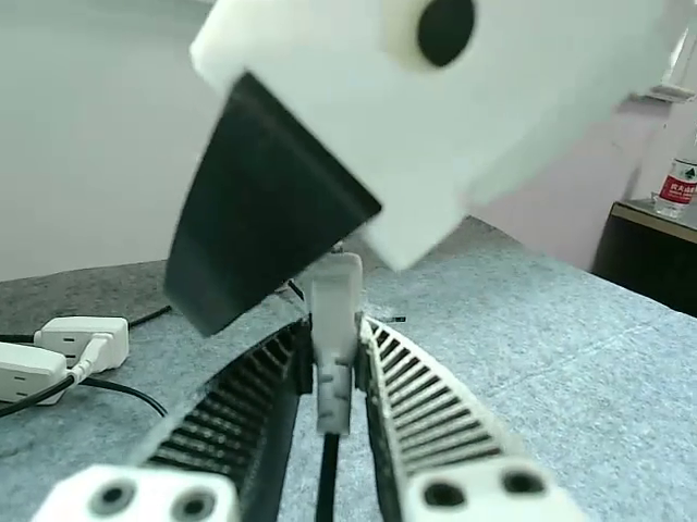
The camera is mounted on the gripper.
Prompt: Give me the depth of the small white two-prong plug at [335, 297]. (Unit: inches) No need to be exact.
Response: Around 4 in.

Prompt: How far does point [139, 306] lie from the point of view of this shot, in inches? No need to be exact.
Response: Depth: 17 in.

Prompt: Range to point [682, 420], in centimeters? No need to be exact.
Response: Roughly 41 cm.

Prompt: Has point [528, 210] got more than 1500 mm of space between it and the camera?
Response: no

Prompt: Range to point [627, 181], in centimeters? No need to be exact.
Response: Point [627, 181] sits about 112 cm away.

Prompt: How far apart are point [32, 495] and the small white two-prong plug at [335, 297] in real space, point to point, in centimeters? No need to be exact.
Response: Around 23 cm.

